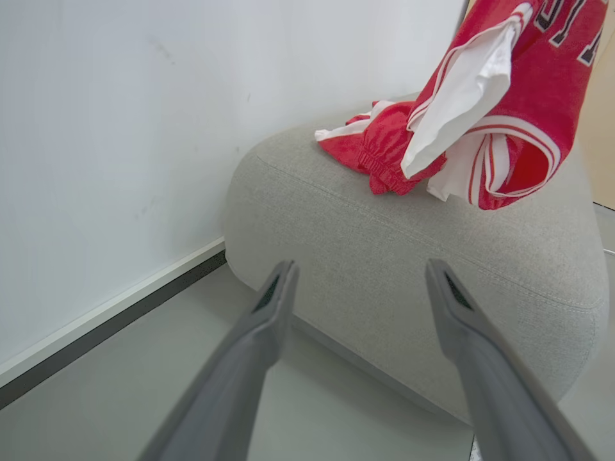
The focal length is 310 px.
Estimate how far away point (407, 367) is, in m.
0.420
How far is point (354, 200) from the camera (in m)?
0.399
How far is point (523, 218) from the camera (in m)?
0.395
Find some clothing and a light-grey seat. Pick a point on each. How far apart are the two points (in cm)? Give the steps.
Clothing: pixel (503, 91), depth: about 21.0 cm
Light-grey seat: pixel (306, 215), depth: about 41.7 cm
Offset across the image: about 18.1 cm
Depth offset = 41.7 - 21.0 = 20.7 cm
Total distance = sqrt(offset across the image^2 + depth offset^2) = sqrt(18.1^2 + 20.7^2) = 27.5 cm
